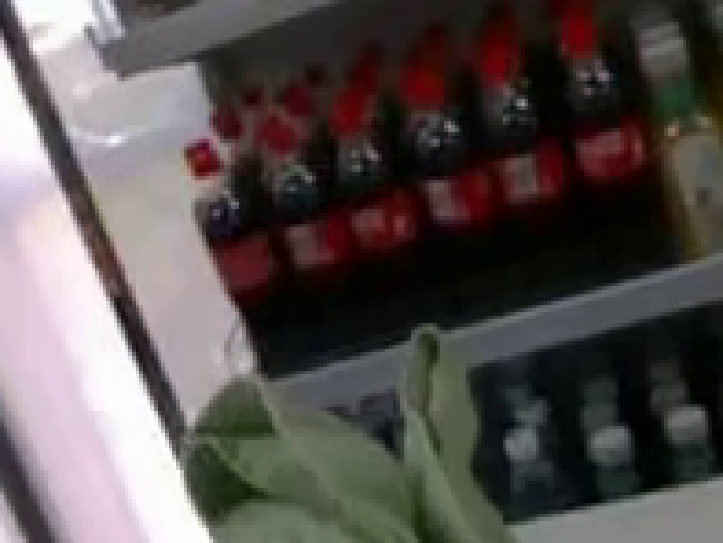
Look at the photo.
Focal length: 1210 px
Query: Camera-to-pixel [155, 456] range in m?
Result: 1.980 m.
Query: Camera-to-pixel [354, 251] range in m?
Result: 1.161 m.
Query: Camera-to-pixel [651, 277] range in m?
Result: 1.102 m.
